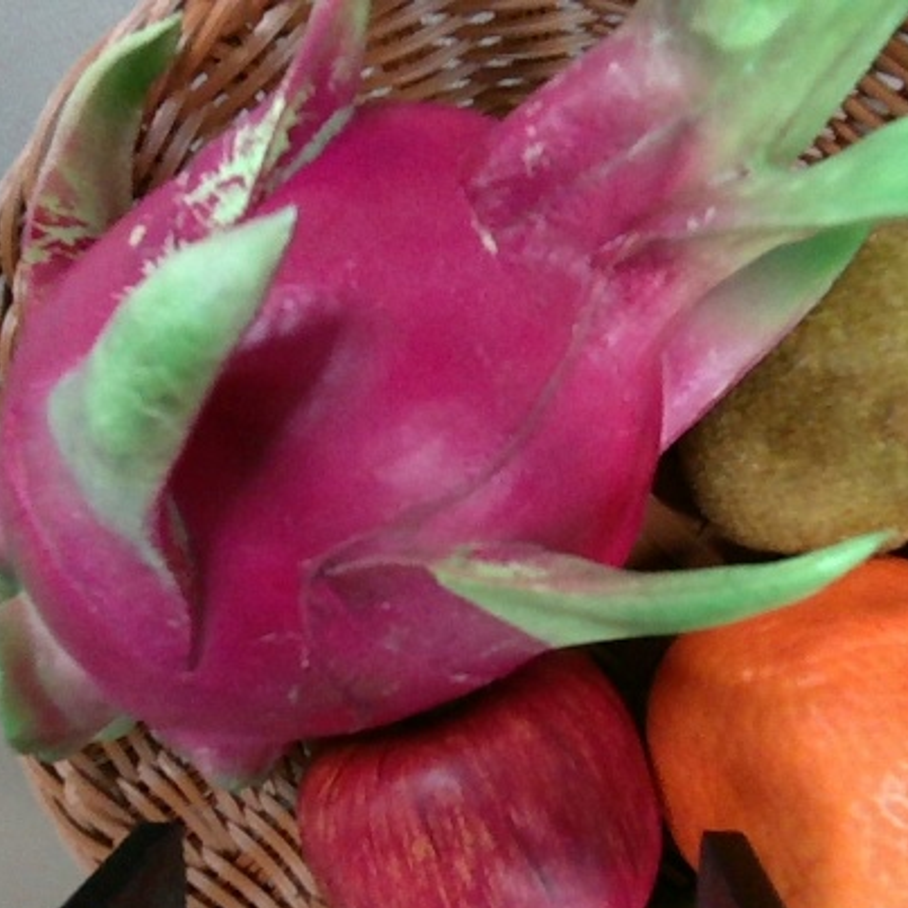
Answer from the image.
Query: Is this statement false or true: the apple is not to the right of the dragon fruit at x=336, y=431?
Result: false
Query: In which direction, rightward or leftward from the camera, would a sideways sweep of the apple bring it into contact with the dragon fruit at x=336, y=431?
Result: leftward
